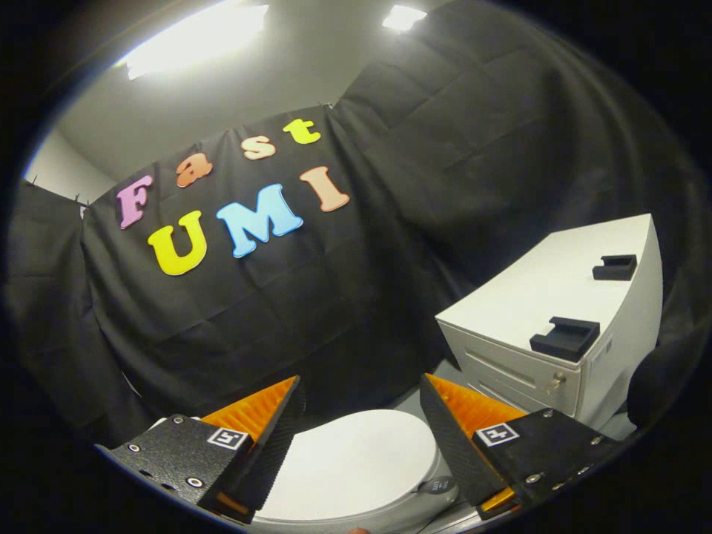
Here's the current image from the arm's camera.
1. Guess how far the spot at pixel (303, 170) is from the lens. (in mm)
1247
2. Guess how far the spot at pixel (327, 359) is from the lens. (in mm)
1044
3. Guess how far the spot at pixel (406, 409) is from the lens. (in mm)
1037
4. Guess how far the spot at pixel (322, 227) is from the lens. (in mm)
1194
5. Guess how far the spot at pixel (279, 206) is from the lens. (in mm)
1163
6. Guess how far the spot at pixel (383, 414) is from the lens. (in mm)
443
